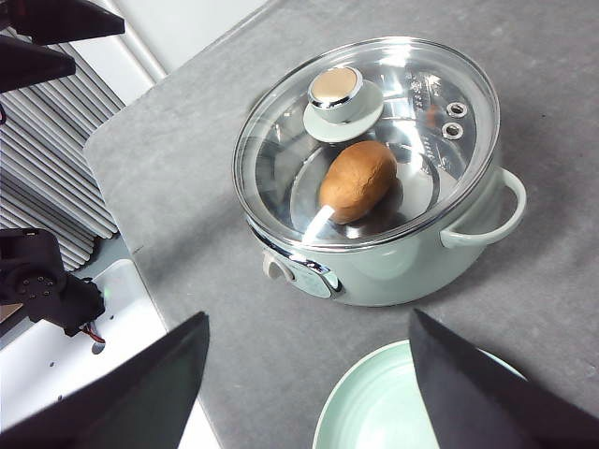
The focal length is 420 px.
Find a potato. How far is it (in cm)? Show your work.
Pixel: (358, 178)
Endpoints: (330, 206), (388, 148)
Apparent size = √((388 − 330)² + (206 − 148)²) = 82 px
Physical size ≈ 8.1 cm
Depth = focal length × physical size ÷ apparent size = 420 × 8.1 ÷ 82 = 41.5 cm
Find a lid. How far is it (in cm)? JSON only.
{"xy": [410, 95], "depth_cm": 43.0}
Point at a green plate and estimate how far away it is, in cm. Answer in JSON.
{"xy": [372, 411], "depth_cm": 38.3}
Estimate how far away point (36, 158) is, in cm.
138.4
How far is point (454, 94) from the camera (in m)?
0.385
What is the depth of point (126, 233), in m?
0.620
